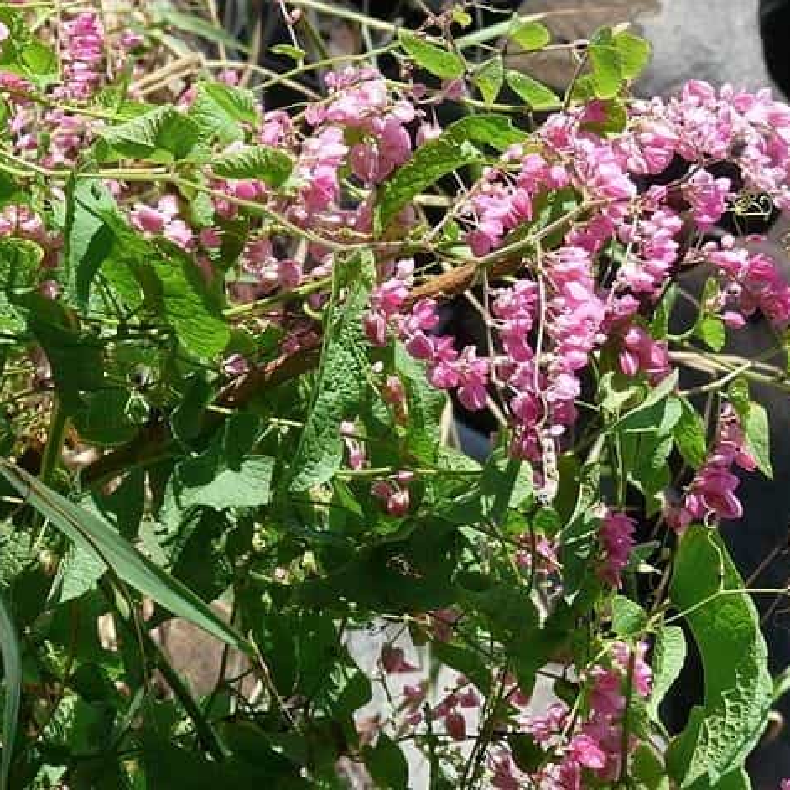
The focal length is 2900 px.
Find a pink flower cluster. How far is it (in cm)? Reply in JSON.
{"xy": [715, 478], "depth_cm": 199.3}
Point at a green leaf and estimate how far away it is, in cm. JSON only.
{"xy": [119, 556], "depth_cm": 177.9}
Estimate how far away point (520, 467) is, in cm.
187.5
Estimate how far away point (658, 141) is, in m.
1.96
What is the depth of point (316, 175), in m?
1.92
